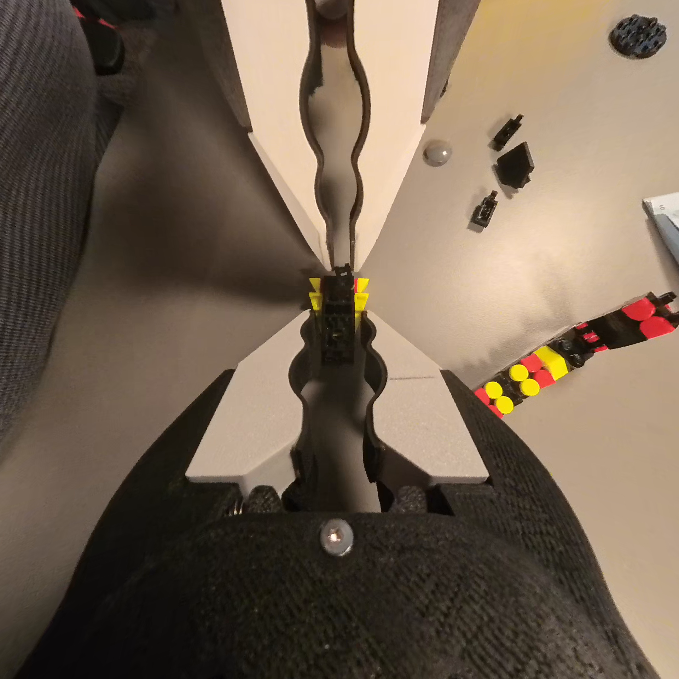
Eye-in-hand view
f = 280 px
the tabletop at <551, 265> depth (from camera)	15.9 cm
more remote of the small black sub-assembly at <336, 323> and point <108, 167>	point <108, 167>
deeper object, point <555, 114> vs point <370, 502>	point <555, 114>
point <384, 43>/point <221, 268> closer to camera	point <384, 43>
